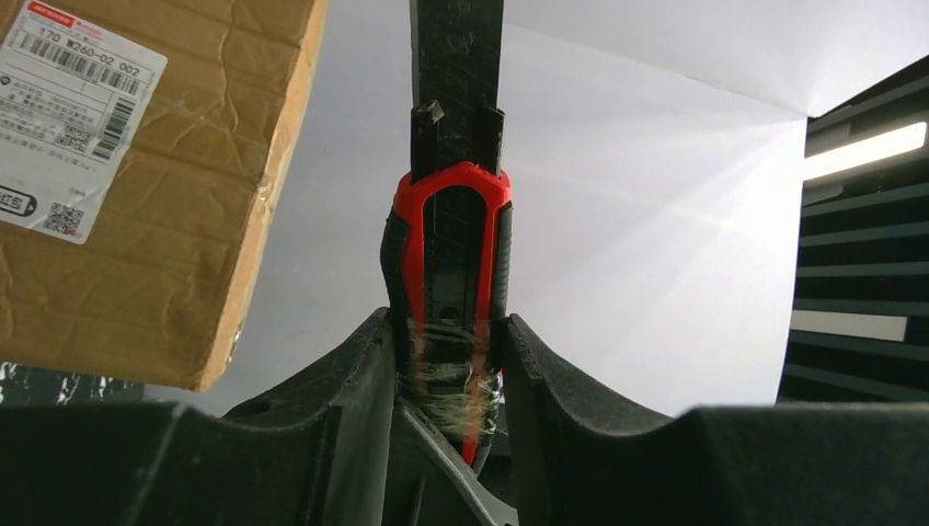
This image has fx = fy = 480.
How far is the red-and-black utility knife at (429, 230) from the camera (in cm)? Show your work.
Actual size ≈ 3.2 cm
Endpoints: (385, 228), (510, 236)
Apparent size = √((510 - 385)² + (236 - 228)²) = 125 px
Depth = focal length × actual size / apparent size = 480 × 3.2 / 125 = 12.3 cm
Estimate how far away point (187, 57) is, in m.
0.296
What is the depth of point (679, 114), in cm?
82.6
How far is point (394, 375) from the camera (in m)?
0.138
